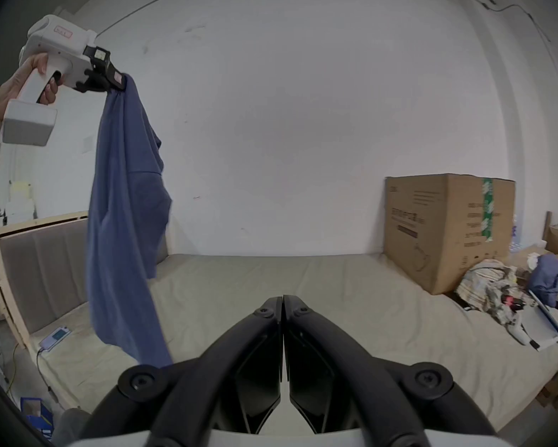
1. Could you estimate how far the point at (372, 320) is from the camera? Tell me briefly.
Close to 0.586m.
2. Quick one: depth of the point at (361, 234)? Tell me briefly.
1.250m.
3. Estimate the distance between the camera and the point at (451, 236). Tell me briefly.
0.597m from the camera.
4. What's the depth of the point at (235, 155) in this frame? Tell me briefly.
Estimated at 1.229m.
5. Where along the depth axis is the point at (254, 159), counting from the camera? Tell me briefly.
Depth: 1.222m.
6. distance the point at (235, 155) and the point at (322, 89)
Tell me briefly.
Somewhere around 0.710m.
